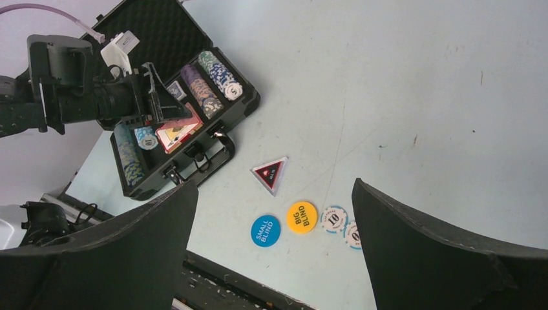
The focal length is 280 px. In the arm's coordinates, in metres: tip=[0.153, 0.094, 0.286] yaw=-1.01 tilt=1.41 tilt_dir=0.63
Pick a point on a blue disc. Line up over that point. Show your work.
Blue disc: at (265, 228)
Going straight down, the gripper lands at: (358, 259)
Gap right in the picture ≈ -0.140 m
Gap up in the picture ≈ 0.054 m
Picture right, in the arm's axes = (cos(yaw), sin(yaw)) = (cos(-1.01), sin(-1.01)) = (0.532, -0.847)
Picture up, in the arm's axes = (-sin(yaw), cos(yaw)) = (0.847, 0.532)
Move = gap right * picture right + gap up * picture up = -0.140 * (0.532, -0.847) + 0.054 * (0.847, 0.532) = (-0.029, 0.147) m
Goal = tip + move = (0.153, 0.094) + (-0.029, 0.147) = (0.124, 0.241) m
Distance to move = sqrt((-0.029)^2 + 0.147^2) = 0.150 m
Lined up to begin with (within 0.02 m)? 0.150 >= 0.02, so no
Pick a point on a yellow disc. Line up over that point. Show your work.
Yellow disc: at (301, 213)
Going straight down, the gripper lands at: (358, 259)
Gap right in the picture ≈ -0.077 m
Gap up in the picture ≈ 0.072 m
Picture right, in the arm's axes = (cos(yaw), sin(yaw)) = (cos(-1.01), sin(-1.01)) = (0.532, -0.847)
Picture up, in the arm's axes = (-sin(yaw), cos(yaw)) = (0.847, 0.532)
Move = gap right * picture right + gap up * picture up = -0.077 * (0.532, -0.847) + 0.072 * (0.847, 0.532) = (0.020, 0.104) m
Goal = tip + move = (0.153, 0.094) + (0.020, 0.104) = (0.173, 0.198) m
Distance to move = sqrt(0.020^2 + 0.104^2) = 0.106 m
Lined up to begin with (within 0.02 m)? 0.106 >= 0.02, so no
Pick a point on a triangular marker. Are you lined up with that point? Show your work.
Triangular marker: at (267, 172)
Going straight down, the gripper lands at: (358, 259)
Gap right in the picture ≈ -0.138 m
Gap up in the picture ≈ 0.153 m
Picture right, in the arm's axes = (cos(yaw), sin(yaw)) = (cos(-1.01), sin(-1.01)) = (0.532, -0.847)
Picture up, in the arm's axes = (-sin(yaw), cos(yaw)) = (0.847, 0.532)
Move = gap right * picture right + gap up * picture up = -0.138 * (0.532, -0.847) + 0.153 * (0.847, 0.532) = (0.056, 0.198) m
Goal = tip + move = (0.153, 0.094) + (0.056, 0.198) = (0.209, 0.292) m
Distance to move = sqrt(0.056^2 + 0.198^2) = 0.206 m
Lined up (within 0.02 m)? 0.206 >= 0.02, so no
